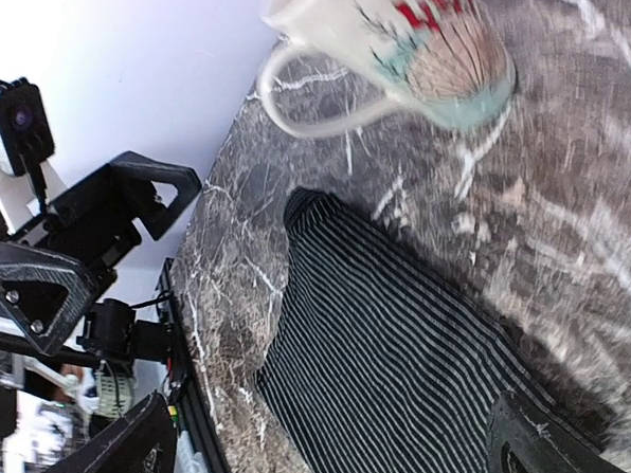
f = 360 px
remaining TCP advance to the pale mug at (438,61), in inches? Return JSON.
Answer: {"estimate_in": 5.0}
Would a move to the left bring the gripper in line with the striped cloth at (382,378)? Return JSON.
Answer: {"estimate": false}
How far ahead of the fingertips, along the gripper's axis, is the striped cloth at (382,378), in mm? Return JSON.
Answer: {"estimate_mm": 96}
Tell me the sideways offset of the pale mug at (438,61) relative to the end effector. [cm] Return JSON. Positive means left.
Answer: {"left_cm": -5.5}
